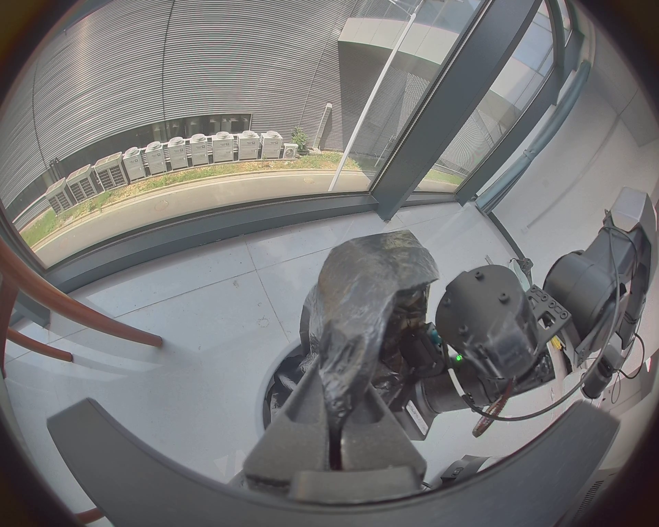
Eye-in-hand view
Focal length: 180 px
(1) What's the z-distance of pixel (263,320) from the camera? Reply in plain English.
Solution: It's roughly 44.2 cm from the lens.
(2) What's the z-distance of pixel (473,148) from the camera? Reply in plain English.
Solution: It's roughly 103.5 cm from the lens.
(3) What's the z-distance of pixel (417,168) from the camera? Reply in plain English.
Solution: It's roughly 64.4 cm from the lens.
